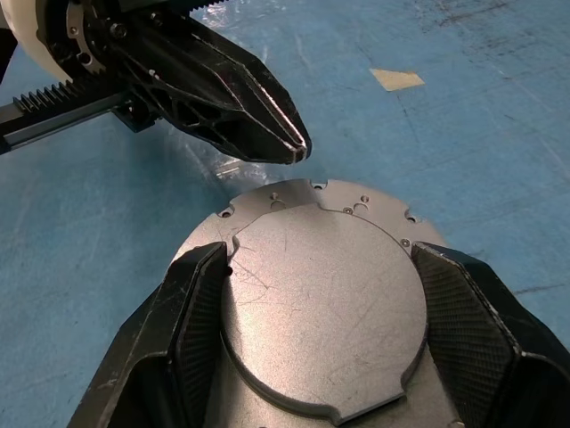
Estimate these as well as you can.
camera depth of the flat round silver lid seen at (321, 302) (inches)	3
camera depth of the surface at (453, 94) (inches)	8
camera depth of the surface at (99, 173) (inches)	8
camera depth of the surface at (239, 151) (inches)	4
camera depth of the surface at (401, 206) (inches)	5
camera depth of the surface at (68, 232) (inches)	7
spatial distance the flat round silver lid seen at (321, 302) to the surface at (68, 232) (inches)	6
